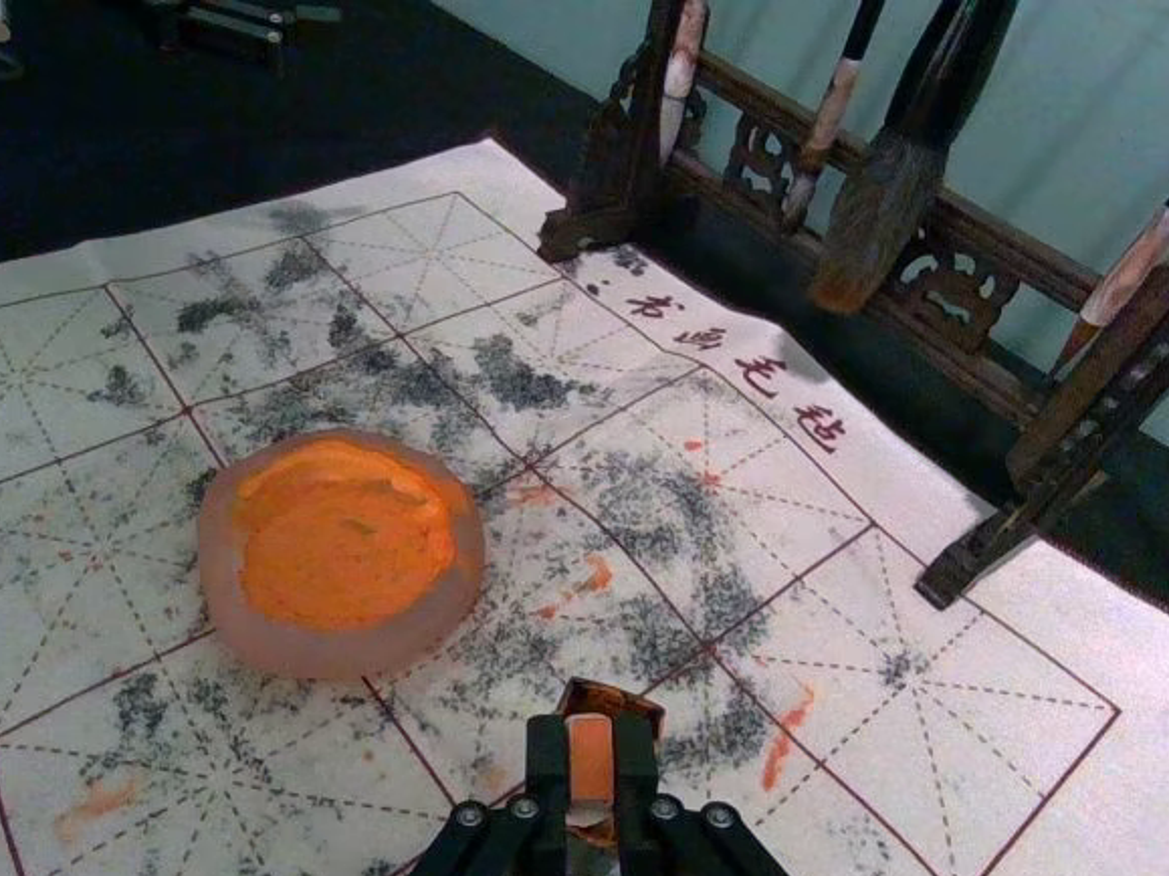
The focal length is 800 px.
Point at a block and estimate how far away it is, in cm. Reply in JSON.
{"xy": [590, 763], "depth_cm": 15.0}
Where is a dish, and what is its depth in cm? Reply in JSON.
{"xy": [338, 552], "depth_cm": 26.6}
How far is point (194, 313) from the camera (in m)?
0.36
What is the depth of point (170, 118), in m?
0.48
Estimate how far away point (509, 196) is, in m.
0.46
